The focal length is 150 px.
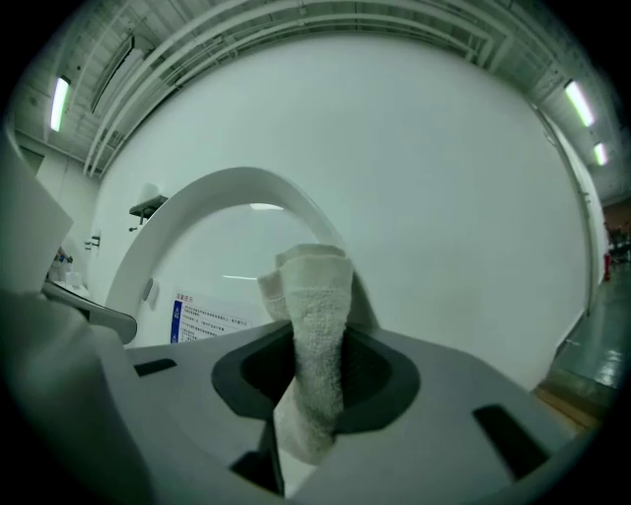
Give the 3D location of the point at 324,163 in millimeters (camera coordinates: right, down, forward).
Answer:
(16, -183, 289)

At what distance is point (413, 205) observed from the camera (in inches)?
9.74

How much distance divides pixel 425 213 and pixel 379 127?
26.2 centimetres

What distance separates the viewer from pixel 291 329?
0.288 ft

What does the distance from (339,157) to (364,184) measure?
0.091 meters

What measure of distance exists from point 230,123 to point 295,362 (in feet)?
2.211

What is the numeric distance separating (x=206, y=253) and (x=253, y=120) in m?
0.469

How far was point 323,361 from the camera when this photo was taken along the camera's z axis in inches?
3.19

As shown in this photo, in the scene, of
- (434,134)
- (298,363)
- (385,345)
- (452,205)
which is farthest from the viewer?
(434,134)

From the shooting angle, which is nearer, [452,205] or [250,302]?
[250,302]

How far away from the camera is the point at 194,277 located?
16.9cm

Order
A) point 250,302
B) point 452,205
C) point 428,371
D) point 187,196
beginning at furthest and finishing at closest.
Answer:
point 452,205, point 187,196, point 250,302, point 428,371

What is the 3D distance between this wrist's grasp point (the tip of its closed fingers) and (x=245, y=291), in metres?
0.091

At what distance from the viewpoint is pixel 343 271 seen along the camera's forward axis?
0.093 metres

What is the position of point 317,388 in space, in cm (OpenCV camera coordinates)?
(0.0, 9.3, 7.9)

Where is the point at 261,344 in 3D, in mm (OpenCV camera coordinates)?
(-28, 48, 65)

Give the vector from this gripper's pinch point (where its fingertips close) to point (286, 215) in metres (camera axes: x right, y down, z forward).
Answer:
(-0.032, -0.097, 0.078)

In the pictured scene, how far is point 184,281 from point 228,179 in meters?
0.159

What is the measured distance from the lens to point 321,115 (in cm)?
33.7

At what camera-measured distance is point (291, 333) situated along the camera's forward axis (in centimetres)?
8.7

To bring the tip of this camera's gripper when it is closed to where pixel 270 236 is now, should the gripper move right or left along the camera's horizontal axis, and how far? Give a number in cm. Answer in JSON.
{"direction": "left", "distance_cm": 5.0}

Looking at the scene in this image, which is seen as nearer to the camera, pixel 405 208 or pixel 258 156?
pixel 405 208

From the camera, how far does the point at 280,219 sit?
0.603 ft

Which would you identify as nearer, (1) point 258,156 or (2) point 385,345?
(2) point 385,345

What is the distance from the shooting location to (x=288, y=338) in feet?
0.276

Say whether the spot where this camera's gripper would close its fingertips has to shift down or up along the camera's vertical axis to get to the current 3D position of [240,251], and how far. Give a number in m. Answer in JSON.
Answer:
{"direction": "up", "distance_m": 0.052}

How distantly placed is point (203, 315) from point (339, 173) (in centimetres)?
32.6
